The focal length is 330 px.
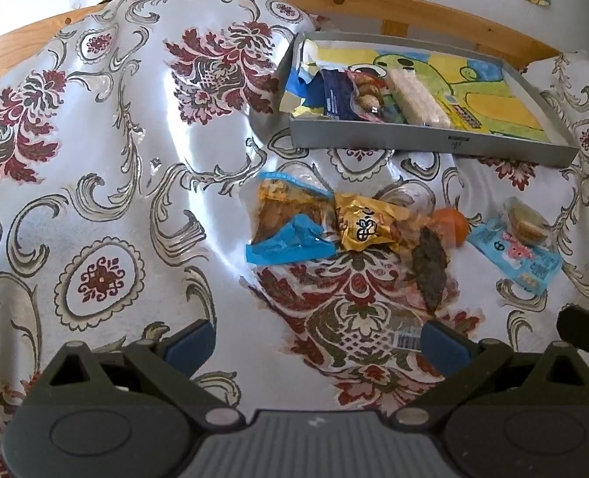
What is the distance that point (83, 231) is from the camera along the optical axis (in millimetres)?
212

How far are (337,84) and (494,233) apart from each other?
0.784 ft

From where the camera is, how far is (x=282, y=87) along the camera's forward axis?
1.152ft

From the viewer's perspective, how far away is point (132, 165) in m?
0.253

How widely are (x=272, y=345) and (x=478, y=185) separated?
264 mm

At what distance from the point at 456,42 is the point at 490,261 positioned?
0.451 meters

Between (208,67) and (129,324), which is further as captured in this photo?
(208,67)

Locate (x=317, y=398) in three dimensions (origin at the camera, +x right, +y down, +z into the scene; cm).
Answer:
(1.0, 7.8, 14.5)

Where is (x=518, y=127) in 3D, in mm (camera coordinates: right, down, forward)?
(289, -150, 330)

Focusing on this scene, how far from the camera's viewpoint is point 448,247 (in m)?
0.243

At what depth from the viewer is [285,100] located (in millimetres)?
274

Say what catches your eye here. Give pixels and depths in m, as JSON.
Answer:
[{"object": "light-blue pouch", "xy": [516, 253], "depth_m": 0.239}, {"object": "grey tray", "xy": [429, 143], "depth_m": 0.288}, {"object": "dark bar", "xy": [431, 266], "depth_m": 0.225}, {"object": "wrapped bun", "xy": [527, 221], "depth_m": 0.244}, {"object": "blue-edged packet", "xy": [287, 225], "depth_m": 0.247}, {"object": "yellow packet", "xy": [365, 227], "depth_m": 0.262}]

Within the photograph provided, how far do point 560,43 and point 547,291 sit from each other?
2.084 feet

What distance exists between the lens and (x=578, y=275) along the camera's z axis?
0.221m

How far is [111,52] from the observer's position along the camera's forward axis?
29.1cm

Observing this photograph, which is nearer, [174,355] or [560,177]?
[174,355]

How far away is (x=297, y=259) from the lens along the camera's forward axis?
9.76 inches

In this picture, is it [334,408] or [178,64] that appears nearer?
[334,408]
